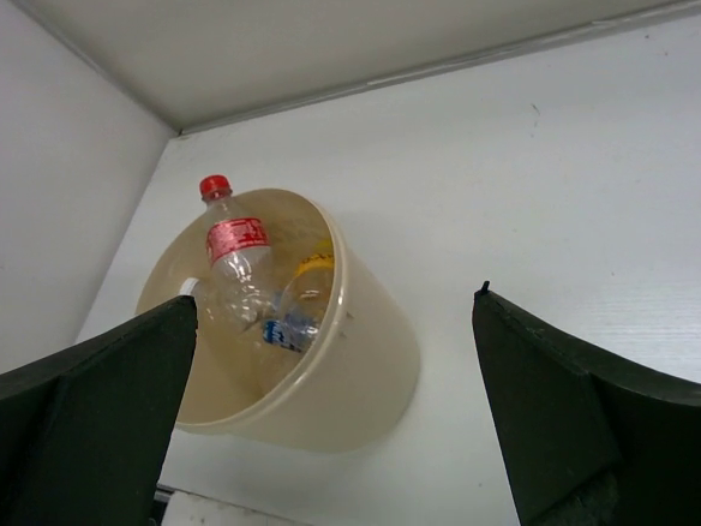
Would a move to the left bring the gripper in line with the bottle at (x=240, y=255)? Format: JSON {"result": true}
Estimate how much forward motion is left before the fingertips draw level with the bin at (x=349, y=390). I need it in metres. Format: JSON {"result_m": 0.090}
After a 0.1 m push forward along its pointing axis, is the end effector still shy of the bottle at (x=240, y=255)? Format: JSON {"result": true}
